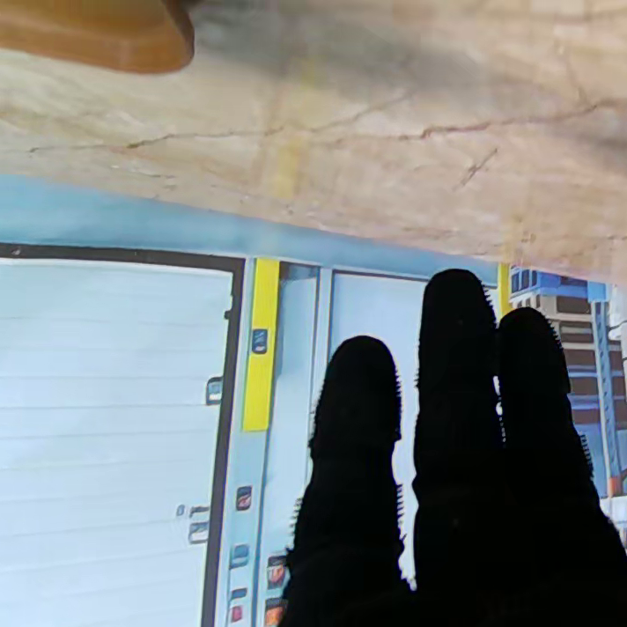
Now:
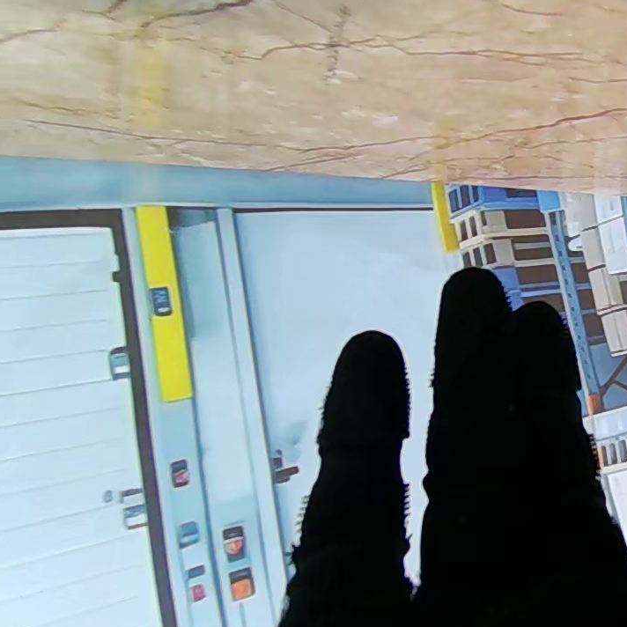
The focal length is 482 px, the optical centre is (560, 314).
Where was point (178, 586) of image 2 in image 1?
[221, 604]
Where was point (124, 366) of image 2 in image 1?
[218, 394]
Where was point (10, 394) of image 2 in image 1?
[120, 404]
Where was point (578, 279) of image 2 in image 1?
[613, 366]
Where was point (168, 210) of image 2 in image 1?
[281, 264]
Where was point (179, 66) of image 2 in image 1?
[347, 167]
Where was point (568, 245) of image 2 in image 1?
[608, 333]
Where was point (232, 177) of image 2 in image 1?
[338, 242]
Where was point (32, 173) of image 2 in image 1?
[182, 219]
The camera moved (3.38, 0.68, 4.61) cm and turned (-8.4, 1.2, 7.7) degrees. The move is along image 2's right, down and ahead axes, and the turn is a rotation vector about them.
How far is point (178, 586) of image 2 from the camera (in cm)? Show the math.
Same point in image 1: (221, 604)
Lens distortion: too large to triangulate
Depth ≈ 32.1 cm
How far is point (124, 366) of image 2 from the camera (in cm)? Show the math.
Same point in image 1: (218, 394)
Lens distortion: too large to triangulate
Depth ≈ 32.8 cm
